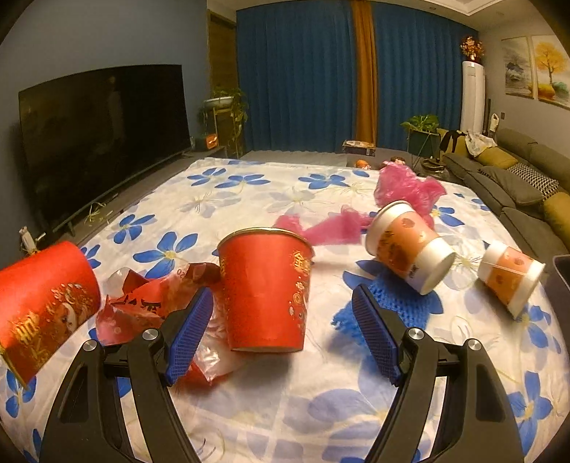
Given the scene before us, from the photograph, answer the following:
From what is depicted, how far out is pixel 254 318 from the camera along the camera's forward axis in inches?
4.69

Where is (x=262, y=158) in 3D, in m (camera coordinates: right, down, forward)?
(-0.305, -0.972, 2.899)

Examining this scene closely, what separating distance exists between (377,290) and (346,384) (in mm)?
93

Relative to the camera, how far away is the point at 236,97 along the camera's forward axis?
1999mm

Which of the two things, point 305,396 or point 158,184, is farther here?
point 158,184

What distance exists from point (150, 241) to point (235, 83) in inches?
128.07

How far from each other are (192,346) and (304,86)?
128.43 inches

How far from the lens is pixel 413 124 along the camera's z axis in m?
1.090

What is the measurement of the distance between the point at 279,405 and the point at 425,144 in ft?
4.276

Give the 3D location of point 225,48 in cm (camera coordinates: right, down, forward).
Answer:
(-78.8, -250.0, 223.1)

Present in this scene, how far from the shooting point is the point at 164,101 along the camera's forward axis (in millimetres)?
1365

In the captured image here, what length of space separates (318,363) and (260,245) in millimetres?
101

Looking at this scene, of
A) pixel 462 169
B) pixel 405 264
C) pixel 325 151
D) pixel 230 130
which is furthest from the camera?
pixel 325 151

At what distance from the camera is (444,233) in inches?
10.92

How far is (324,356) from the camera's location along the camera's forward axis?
0.154 m

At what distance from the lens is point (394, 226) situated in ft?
0.634

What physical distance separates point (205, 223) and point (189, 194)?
0.458 feet

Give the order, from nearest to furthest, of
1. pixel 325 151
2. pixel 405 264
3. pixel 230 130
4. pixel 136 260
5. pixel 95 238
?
pixel 405 264 < pixel 136 260 < pixel 95 238 < pixel 230 130 < pixel 325 151

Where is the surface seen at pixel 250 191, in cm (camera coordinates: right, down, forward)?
(-6.5, -7.5, 41.6)

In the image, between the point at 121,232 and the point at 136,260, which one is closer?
the point at 136,260

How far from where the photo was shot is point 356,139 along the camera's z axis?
9.314 feet

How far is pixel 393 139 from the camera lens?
268.8cm

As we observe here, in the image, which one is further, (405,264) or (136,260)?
(136,260)
